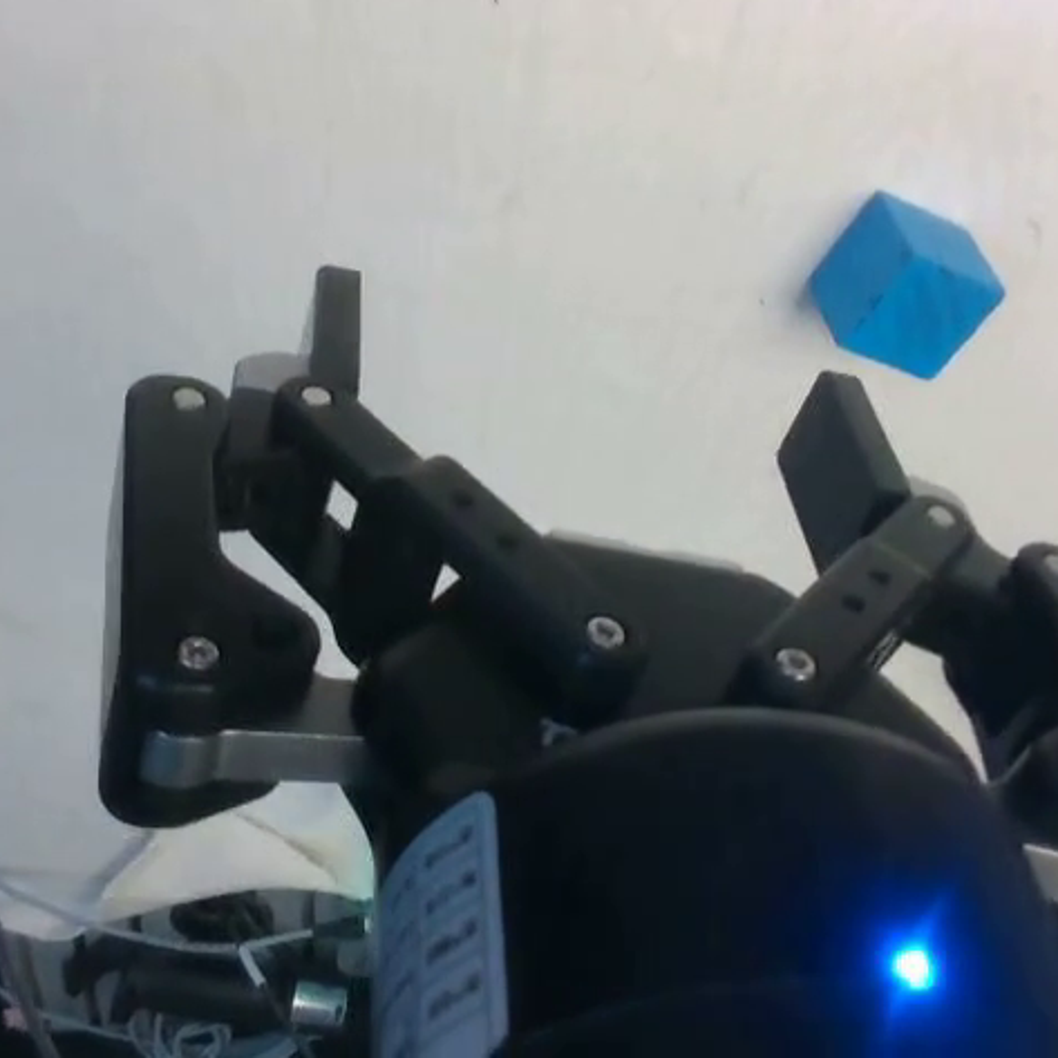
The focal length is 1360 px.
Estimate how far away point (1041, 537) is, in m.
0.72
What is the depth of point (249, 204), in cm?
57.0
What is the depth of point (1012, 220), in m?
0.59
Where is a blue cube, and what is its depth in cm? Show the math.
Location: (902, 280)
Opposite edges: (839, 237), (967, 338)
Size in the image = √((967 - 839)² + (338 - 237)²) = 163 px
True size ≈ 6.9 cm
Distance = focal length · true size / size in the image = 1360 · 6.9 / 163 = 57.6 cm
